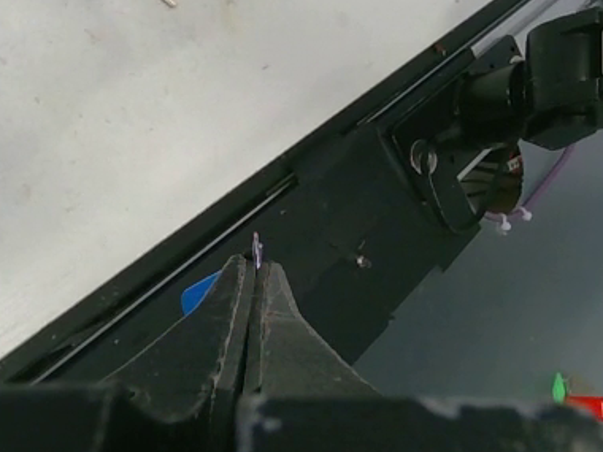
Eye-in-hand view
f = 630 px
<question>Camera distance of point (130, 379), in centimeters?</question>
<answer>Roughly 8 cm.</answer>
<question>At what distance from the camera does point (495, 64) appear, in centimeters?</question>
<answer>Roughly 57 cm.</answer>
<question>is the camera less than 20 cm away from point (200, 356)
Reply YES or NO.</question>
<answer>YES.</answer>
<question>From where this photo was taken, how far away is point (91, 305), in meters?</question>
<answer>Roughly 0.35 m.</answer>
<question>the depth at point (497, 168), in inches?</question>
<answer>Roughly 22 in.</answer>
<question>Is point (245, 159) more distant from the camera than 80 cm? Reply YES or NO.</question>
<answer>NO.</answer>
